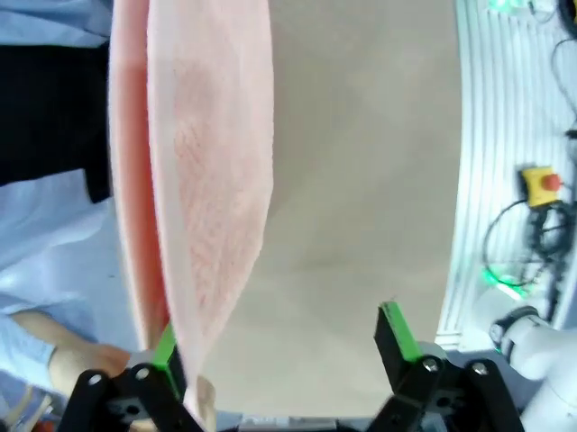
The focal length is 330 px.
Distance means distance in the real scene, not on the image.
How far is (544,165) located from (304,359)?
693 millimetres

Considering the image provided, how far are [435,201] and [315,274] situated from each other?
0.756ft

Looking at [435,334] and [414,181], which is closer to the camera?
[414,181]

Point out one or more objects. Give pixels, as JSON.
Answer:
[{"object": "towel", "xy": [208, 180]}]

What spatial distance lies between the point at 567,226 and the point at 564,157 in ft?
0.557

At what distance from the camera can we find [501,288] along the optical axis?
62.2cm

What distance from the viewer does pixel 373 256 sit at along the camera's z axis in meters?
0.521

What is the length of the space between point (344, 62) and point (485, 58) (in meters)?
0.371

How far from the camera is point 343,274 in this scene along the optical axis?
53.1 cm

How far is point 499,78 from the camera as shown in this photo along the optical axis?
0.558 metres

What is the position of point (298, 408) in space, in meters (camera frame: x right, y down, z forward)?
(0.025, 0.393, 0.605)

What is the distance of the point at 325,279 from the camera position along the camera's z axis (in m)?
0.536

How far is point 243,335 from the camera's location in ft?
1.874

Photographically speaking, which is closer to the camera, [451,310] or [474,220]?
[474,220]

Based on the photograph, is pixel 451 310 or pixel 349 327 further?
pixel 451 310

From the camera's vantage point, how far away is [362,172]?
491 millimetres

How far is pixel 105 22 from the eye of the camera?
1.338 feet

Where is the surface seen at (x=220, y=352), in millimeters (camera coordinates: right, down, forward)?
(-127, 253, 583)
